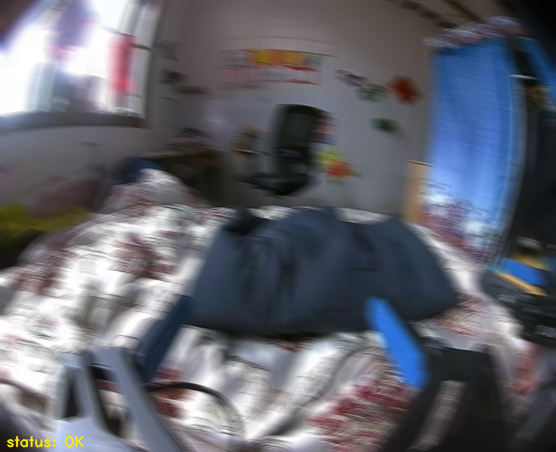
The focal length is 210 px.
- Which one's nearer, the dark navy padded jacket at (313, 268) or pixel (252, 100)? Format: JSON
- {"value": "dark navy padded jacket at (313, 268)"}
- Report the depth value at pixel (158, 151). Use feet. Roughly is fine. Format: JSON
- {"value_ft": 5}
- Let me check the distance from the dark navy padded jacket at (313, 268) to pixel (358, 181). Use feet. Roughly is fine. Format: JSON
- {"value_ft": 7}
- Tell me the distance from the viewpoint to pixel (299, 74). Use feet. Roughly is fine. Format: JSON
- {"value_ft": 6}
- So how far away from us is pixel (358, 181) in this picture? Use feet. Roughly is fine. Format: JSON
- {"value_ft": 7}
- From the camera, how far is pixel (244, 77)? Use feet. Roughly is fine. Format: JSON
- {"value_ft": 6}
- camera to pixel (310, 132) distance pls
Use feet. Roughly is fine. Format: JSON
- {"value_ft": 4}
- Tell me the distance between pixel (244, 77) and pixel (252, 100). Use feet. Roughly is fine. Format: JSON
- {"value_ft": 1}
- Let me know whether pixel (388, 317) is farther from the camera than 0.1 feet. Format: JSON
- {"value": true}
